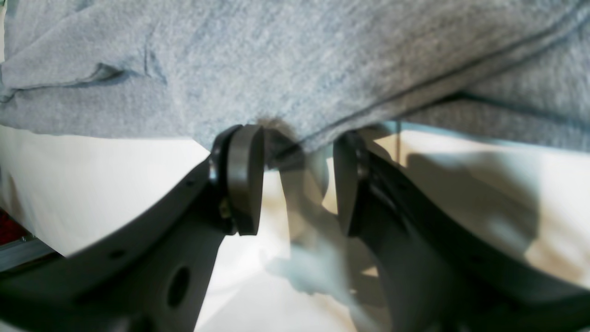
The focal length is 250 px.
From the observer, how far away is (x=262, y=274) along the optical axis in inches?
6.01

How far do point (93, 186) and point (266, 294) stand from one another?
0.223 metres

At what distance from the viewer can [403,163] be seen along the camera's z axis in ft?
0.310

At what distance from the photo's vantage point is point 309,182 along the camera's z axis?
12.4 cm

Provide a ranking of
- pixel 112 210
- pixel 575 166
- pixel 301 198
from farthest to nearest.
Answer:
pixel 112 210 > pixel 301 198 > pixel 575 166

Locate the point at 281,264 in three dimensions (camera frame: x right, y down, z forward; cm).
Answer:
(-0.8, 5.6, 14.4)

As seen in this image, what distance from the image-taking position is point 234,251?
0.534 ft

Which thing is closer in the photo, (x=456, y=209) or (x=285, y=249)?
(x=456, y=209)

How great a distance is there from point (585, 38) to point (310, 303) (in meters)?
0.149

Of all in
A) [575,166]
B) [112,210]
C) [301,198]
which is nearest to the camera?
[575,166]

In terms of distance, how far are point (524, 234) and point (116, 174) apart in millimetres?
278

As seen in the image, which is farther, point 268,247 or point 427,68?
point 268,247

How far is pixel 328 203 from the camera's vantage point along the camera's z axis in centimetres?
12.3

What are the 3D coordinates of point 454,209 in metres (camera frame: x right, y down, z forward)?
(0.059, 0.016, 0.095)

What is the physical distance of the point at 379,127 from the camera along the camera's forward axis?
0.308ft

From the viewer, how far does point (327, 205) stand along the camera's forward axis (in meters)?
0.124

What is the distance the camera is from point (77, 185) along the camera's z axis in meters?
0.278

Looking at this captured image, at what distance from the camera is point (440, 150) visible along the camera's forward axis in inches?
3.57

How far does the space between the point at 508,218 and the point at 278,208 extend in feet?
0.323

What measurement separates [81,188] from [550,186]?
372 mm

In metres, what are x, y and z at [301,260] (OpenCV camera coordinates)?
(0.003, 0.051, 0.138)

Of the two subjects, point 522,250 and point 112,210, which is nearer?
point 522,250

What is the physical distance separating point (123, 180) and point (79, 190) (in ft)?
0.346
